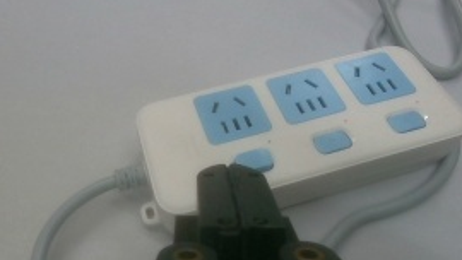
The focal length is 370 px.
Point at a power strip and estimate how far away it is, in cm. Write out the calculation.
Position in the image: (312, 127)
Opposite edges: (147, 172), (449, 97)
Size in the image = sqrt((449 - 147)**2 + (172 - 97)**2) = 311 px
Actual size ~ 16.4 cm
Depth = focal length * actual size / size in the image = 370 * 16.4 / 311 = 19.5 cm
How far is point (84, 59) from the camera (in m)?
0.268
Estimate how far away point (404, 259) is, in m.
0.182
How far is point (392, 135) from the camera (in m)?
0.185
